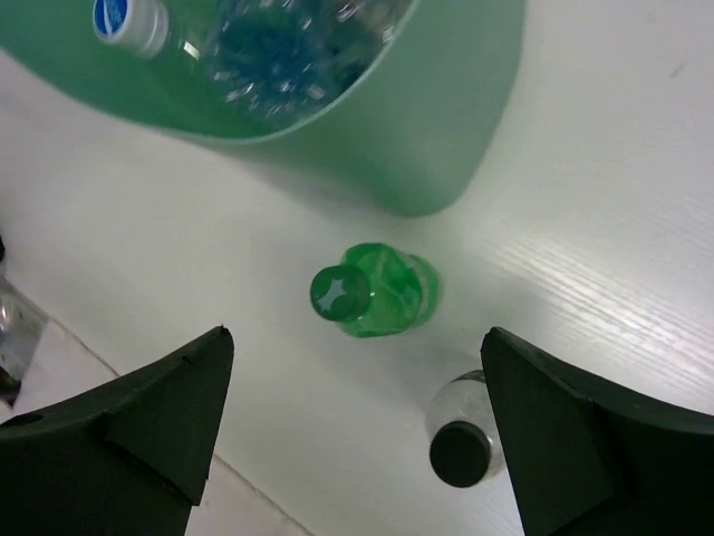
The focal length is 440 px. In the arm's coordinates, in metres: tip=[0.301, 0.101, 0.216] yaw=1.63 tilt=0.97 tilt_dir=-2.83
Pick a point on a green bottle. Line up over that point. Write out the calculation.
Green bottle: at (383, 290)
Where the gripper would land: (455, 315)
Gap right in the picture ≈ -0.022 m
Gap up in the picture ≈ 0.017 m
Picture right, in the arm's axes = (cos(yaw), sin(yaw)) = (cos(1.63), sin(1.63)) = (-0.059, 0.998)
Picture up, in the arm's axes = (-sin(yaw), cos(yaw)) = (-0.998, -0.059)
Move = gap right × picture right + gap up × picture up = -0.022 × (-0.059, 0.998) + 0.017 × (-0.998, -0.059) = (-0.016, -0.023) m
Target = tip + move = (0.301, 0.101) + (-0.016, -0.023) = (0.285, 0.078) m
Length of the move = √((-0.016)² + (-0.023)²) = 0.028 m
Already lined up (within 0.02 m)? 0.028 ≥ 0.02, so no
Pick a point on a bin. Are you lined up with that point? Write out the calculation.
Bin: at (405, 139)
Where the gripper would land: (455, 315)
Gap right in the picture ≈ 0.010 m (measured in the arm's xy plane; from this camera angle, the point appears left of the landing spot)
Gap up in the picture ≈ 0.080 m
Picture right, in the arm's axes = (cos(yaw), sin(yaw)) = (cos(1.63), sin(1.63)) = (-0.059, 0.998)
Picture up, in the arm's axes = (-sin(yaw), cos(yaw)) = (-0.998, -0.059)
Move = gap right × picture right + gap up × picture up = 0.010 × (-0.059, 0.998) + 0.080 × (-0.998, -0.059) = (-0.080, 0.005) m
Target = tip + move = (0.301, 0.101) + (-0.080, 0.005) = (0.221, 0.106) m
Length of the move = √((-0.080)² + 0.005²) = 0.080 m
Lined up (within 0.02 m)? 0.080 ≥ 0.02, so no
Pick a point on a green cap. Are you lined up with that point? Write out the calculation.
Green cap: at (340, 287)
Where the gripper would land: (455, 315)
Gap right in the picture ≈ -0.035 m
Gap up in the picture ≈ 0.019 m
Picture right, in the arm's axes = (cos(yaw), sin(yaw)) = (cos(1.63), sin(1.63)) = (-0.059, 0.998)
Picture up, in the arm's axes = (-sin(yaw), cos(yaw)) = (-0.998, -0.059)
Move = gap right × picture right + gap up × picture up = -0.035 × (-0.059, 0.998) + 0.019 × (-0.998, -0.059) = (-0.017, -0.036) m
Target = tip + move = (0.301, 0.101) + (-0.017, -0.036) = (0.284, 0.065) m
Length of the move = √((-0.017)² + (-0.036)²) = 0.040 m
Lined up (within 0.02 m)? 0.040 ≥ 0.02, so no
